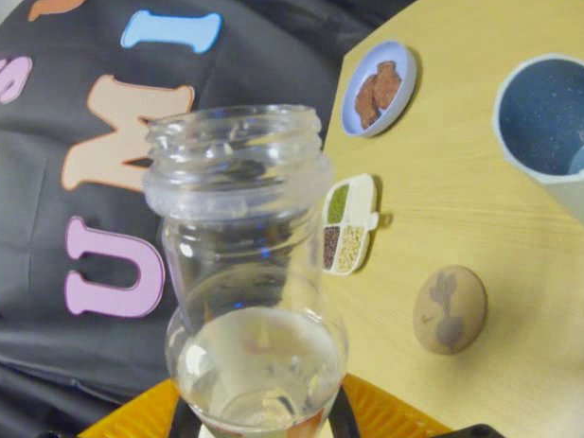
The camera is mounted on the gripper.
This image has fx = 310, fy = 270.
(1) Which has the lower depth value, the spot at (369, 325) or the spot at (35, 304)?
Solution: the spot at (369, 325)
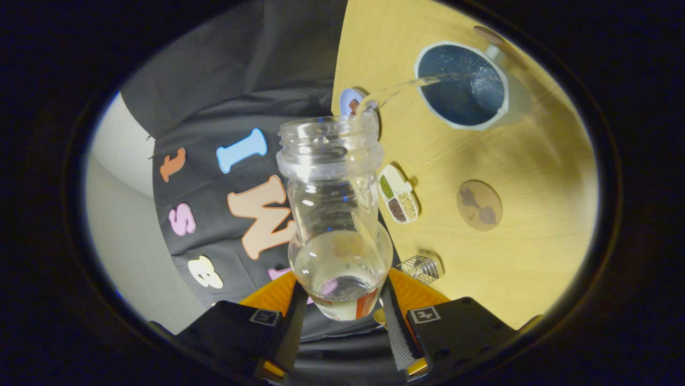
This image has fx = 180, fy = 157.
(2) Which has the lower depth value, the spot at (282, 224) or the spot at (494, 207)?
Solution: the spot at (494, 207)
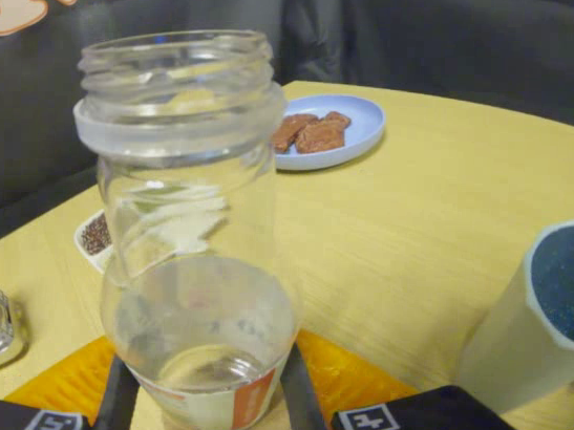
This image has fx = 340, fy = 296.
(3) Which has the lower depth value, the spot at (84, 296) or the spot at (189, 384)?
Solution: the spot at (189, 384)
